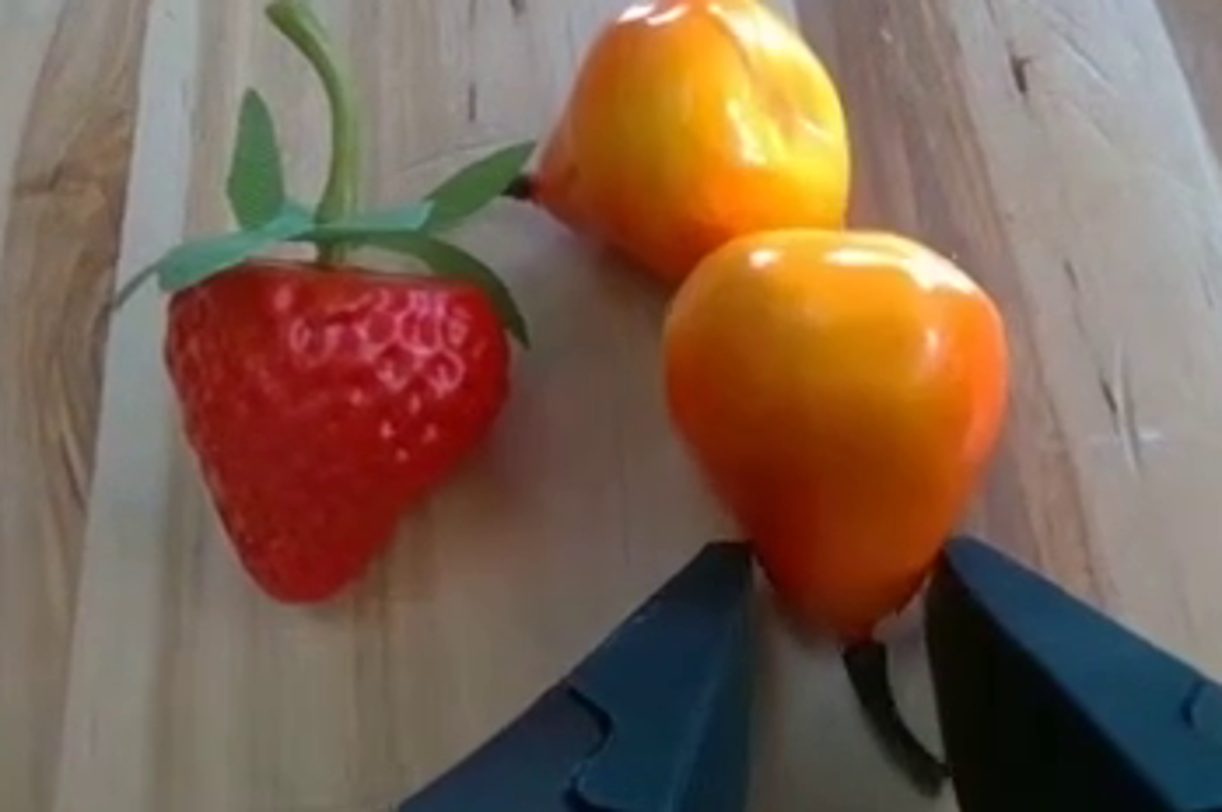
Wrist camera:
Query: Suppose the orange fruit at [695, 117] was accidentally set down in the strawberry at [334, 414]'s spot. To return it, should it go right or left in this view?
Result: right
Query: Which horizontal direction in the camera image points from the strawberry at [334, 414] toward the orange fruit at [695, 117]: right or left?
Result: right
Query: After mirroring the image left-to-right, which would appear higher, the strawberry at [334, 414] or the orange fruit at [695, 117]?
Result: the orange fruit
